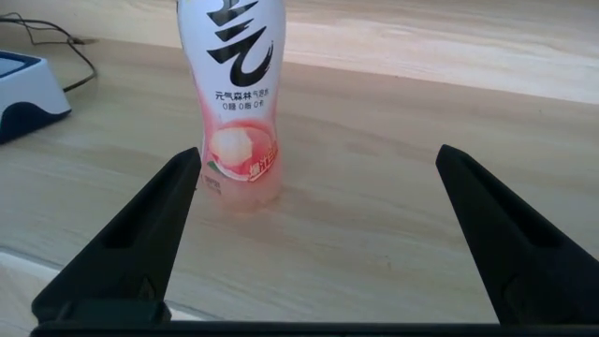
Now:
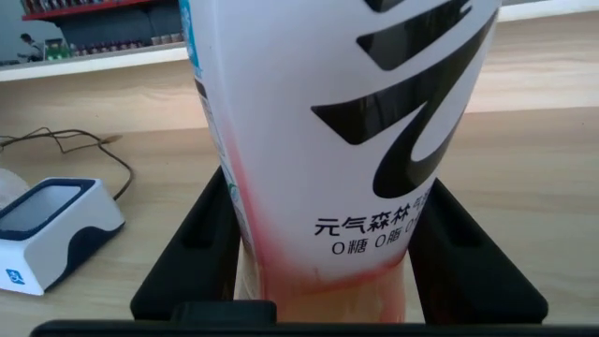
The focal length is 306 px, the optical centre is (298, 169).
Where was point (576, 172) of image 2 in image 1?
[506, 147]
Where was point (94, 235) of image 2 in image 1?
[33, 112]
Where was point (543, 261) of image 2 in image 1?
[435, 206]
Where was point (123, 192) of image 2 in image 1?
[77, 86]
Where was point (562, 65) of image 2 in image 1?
[536, 50]
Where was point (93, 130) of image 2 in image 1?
[68, 29]
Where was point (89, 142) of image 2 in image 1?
[61, 39]
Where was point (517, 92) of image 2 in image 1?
[489, 69]
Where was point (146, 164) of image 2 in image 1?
[112, 68]
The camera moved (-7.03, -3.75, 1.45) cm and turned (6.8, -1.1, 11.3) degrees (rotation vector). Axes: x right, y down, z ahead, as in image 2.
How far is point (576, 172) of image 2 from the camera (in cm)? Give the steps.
Same point in image 1: (506, 147)
Lens distortion: small
With the camera's turn undone = (506, 147) rotated by (-6.8, 1.1, -11.3) degrees = (508, 142)
Shift in x = 508 − 576 = -68 px
Pixels from centre = 508 − 298 = 210 px
Depth = (focal length × move right − pixels from centre × move ahead) / shift = (306 × (-7.03) − 210 × 1.45) / (-68) = (-2151.18 − 304.5) / (-68) = -2455.68 / (-68) = 36.1 cm
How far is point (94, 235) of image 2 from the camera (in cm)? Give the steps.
Same point in image 1: (33, 112)
Lens distortion: small
With the camera's turn undone = (33, 112) rotated by (-6.8, 1.1, -11.3) degrees = (42, 200)
Shift in x = 42 − 94 = -52 px
Pixels from centre = 42 − 298 = -256 px
Depth = (focal length × move right − pixels from centre × move ahead) / shift = (306 × (-7.03) − (-256) × 1.45) / (-52) = (-2151.18 − (-371.2)) / (-52) = -1779.98 / (-52) = 34.2 cm
